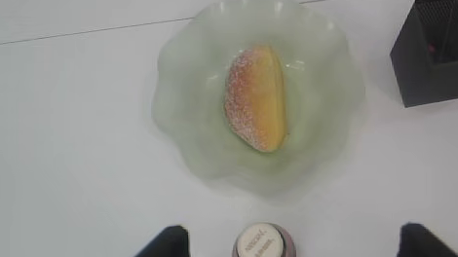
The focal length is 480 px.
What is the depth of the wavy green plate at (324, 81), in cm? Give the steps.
True size ≈ 21.4 cm
Edges: (179, 148), (341, 30)
Apparent size = √((341 − 179)² + (148 − 30)²) = 200 px
Distance from the camera = focal length × true size / apparent size = 480 × 21.4 / 200 = 51.4 cm
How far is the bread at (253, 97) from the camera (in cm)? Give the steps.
True size ≈ 10.7 cm
Edges: (250, 49), (258, 150)
Apparent size = √((258 − 250)² + (150 − 49)²) = 101 px
Distance from the camera = focal length × true size / apparent size = 480 × 10.7 / 101 = 50.9 cm
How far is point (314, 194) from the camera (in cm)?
51.5
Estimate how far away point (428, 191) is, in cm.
51.7
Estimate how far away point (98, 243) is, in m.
0.499
